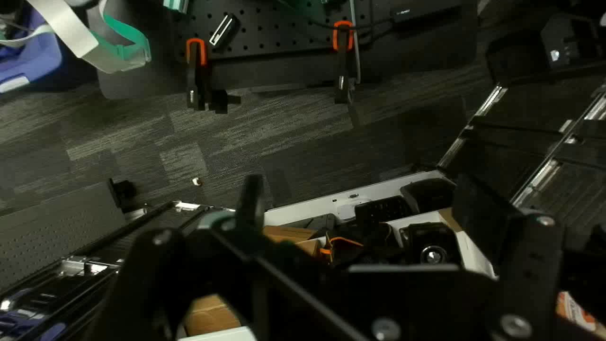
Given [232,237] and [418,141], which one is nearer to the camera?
[232,237]

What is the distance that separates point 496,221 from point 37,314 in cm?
103.1

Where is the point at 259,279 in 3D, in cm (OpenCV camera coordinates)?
(-1.2, 3.0, 9.6)

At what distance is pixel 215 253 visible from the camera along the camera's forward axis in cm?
11.0

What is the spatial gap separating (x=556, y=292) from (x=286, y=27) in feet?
1.77

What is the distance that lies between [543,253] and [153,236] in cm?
10.9

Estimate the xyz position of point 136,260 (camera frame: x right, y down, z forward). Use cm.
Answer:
(-4.5, 2.4, 9.3)

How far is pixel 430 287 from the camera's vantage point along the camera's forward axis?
89 mm

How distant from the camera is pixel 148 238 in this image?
0.10 metres

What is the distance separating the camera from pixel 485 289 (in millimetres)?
83

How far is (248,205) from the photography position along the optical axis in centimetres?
12.7

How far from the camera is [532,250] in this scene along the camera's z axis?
9.5 cm

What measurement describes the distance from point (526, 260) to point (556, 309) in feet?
0.05

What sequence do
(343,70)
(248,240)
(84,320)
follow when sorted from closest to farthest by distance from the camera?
(248,240), (343,70), (84,320)

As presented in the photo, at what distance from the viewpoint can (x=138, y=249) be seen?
9.8cm

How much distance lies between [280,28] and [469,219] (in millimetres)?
484

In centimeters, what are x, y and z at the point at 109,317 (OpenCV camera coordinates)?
(-4.2, 3.2, 7.5)

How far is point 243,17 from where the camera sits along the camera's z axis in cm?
54.8

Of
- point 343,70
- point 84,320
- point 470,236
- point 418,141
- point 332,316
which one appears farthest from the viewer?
point 418,141

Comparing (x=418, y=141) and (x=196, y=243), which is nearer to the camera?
(x=196, y=243)

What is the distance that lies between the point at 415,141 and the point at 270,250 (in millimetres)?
1497

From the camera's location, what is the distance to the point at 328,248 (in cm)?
101.5
